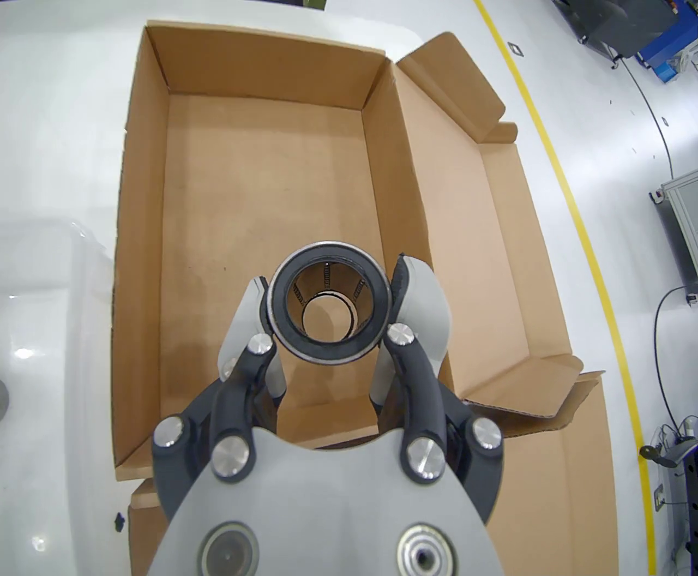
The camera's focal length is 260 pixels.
point (457, 220)-to-point (531, 73) depth gap = 136 centimetres.
proximity winner point (351, 156) vs point (341, 402) = Point (341, 402).
estimated depth of point (551, 504) = 24 centimetres.
point (539, 236) z-depth = 36 centimetres.
depth at point (112, 78) = 24 centimetres.
